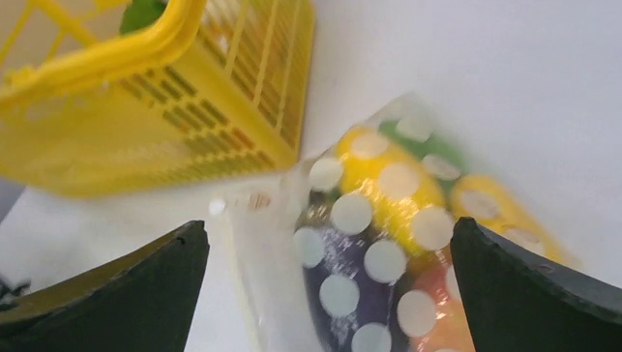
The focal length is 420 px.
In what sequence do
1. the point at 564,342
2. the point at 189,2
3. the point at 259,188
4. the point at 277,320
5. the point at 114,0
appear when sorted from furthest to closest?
1. the point at 114,0
2. the point at 259,188
3. the point at 277,320
4. the point at 189,2
5. the point at 564,342

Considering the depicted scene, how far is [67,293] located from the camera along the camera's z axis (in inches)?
3.33

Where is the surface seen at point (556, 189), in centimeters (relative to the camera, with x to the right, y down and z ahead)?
(21.1, 1.1, 34.6)

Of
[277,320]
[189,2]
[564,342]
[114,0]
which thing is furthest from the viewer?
[114,0]

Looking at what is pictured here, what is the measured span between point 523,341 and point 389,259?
0.647ft

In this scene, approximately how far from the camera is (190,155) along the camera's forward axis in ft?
1.476

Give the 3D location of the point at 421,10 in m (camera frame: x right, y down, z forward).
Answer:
(0.137, -0.206, 0.510)

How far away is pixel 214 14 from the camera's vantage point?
1.090 ft

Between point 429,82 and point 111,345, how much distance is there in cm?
42.6

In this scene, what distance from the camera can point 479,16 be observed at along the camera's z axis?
0.466 metres

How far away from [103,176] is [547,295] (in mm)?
539

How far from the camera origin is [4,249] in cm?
66.8

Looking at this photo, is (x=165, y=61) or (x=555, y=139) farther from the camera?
(x=555, y=139)

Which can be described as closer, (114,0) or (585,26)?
(585,26)

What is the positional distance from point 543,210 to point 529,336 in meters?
0.293

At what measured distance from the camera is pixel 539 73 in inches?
15.78

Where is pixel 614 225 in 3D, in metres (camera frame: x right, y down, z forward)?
(0.240, 0.039, 0.315)

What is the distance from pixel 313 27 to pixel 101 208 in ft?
1.286

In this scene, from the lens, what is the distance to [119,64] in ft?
0.961

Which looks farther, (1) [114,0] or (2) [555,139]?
(1) [114,0]

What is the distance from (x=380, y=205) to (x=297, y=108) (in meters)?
0.224

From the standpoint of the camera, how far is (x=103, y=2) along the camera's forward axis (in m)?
0.635

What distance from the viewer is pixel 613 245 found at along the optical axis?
0.309m
